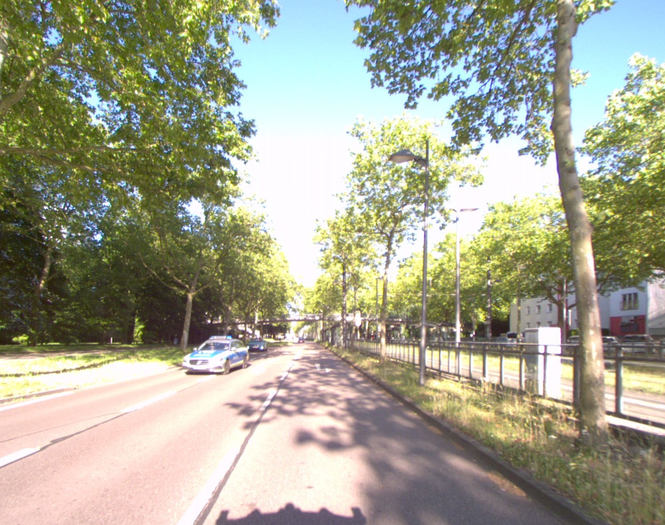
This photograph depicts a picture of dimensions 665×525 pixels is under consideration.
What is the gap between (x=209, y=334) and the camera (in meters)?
62.7

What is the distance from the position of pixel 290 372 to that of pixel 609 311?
52868 mm

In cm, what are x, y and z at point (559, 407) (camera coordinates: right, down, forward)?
(315, 203, 551)

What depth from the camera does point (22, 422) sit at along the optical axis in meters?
7.13

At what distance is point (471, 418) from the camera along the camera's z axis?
6405mm

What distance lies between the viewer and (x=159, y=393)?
11201 mm

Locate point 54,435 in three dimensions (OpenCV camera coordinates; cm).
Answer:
(-500, 305, 624)

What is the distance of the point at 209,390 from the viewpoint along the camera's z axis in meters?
11.9

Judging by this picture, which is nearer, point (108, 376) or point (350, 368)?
point (108, 376)

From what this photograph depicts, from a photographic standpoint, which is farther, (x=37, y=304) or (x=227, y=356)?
(x=37, y=304)

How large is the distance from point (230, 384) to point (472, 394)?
323 inches

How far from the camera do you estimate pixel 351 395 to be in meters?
10.5

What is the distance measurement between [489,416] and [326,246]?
2428 centimetres

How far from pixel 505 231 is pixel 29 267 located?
32876 mm

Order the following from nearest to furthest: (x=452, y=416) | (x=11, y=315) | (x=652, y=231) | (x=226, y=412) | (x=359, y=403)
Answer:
1. (x=452, y=416)
2. (x=226, y=412)
3. (x=359, y=403)
4. (x=652, y=231)
5. (x=11, y=315)

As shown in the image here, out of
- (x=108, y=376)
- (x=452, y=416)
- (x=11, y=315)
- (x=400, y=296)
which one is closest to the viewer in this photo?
(x=452, y=416)

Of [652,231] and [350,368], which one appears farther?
[652,231]

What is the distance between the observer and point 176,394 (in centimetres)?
1094

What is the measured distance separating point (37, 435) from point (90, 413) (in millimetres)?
2100

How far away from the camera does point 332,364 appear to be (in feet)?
71.3

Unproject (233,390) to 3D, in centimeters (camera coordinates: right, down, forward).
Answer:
(-314, 400, 1171)

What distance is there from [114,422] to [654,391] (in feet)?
41.9

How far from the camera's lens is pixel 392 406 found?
8.66 metres
